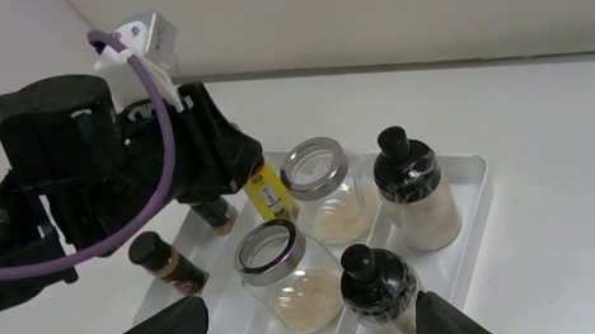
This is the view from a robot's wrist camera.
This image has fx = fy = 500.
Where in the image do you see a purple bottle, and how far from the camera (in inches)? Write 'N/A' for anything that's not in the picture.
N/A
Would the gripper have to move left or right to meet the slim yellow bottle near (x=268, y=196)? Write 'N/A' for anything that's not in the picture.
left
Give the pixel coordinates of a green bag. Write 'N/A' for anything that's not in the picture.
N/A
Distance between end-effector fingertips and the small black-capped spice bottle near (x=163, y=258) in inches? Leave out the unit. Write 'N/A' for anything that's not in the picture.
16.8
